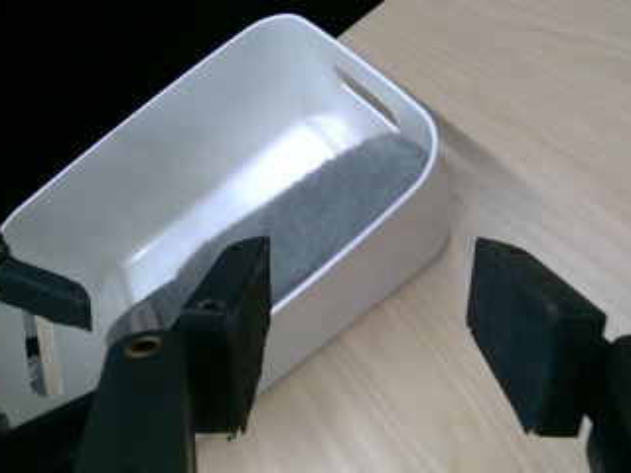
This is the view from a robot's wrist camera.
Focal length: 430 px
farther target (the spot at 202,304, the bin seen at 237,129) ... the bin seen at 237,129
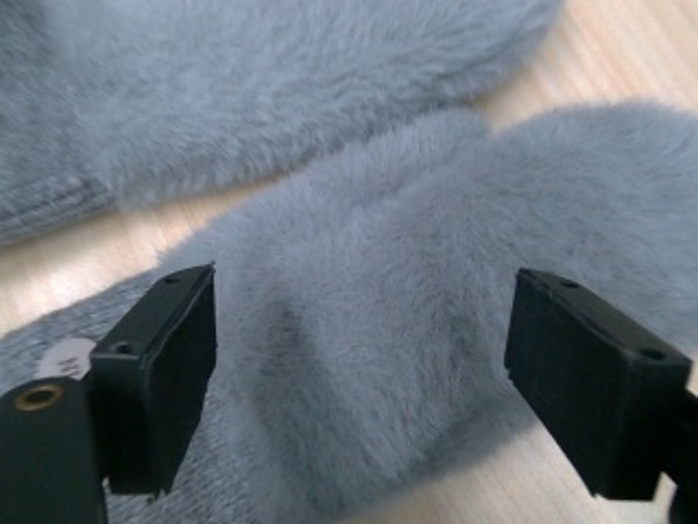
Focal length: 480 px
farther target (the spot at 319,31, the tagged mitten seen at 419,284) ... the spot at 319,31
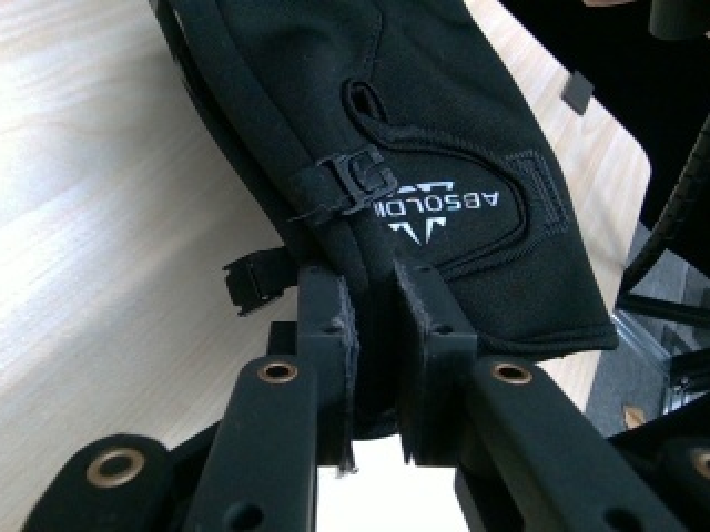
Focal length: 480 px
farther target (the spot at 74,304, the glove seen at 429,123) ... the spot at 74,304
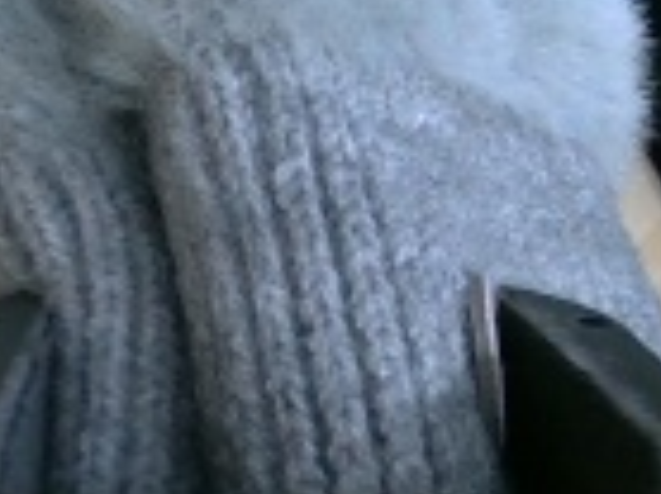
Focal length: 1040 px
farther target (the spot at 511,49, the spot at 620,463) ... the spot at 511,49
